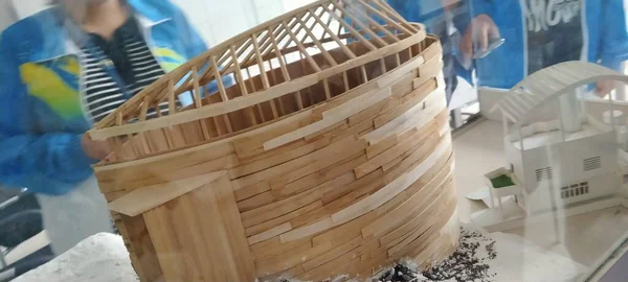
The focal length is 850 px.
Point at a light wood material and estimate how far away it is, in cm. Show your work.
Position in the image: (159, 194)
Edge pixels: (110, 209), (225, 172)
Apparent size = sqrt((225 - 110)^2 + (209 - 172)^2) = 121 px
Physical size ≈ 11.0 cm
Distance = focal length * physical size / apparent size = 850 * 11.0 / 121 = 77.3 cm
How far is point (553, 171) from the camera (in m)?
1.014
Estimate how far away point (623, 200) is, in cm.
100.7
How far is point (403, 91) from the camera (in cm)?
87.2
